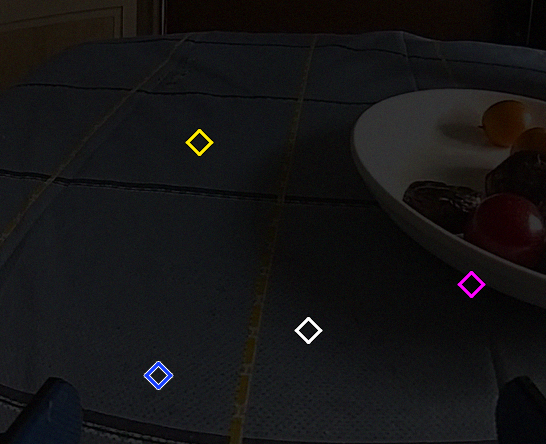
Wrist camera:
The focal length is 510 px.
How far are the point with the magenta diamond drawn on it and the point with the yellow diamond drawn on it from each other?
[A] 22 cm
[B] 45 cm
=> [A]
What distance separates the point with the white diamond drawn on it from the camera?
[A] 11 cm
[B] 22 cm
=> [B]
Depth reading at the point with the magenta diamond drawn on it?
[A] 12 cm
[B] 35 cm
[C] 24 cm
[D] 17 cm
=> [C]
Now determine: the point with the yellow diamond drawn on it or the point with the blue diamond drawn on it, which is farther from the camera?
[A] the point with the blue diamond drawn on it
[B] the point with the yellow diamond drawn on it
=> [B]
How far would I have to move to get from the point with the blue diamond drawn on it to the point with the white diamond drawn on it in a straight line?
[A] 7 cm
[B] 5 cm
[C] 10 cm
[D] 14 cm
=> [A]
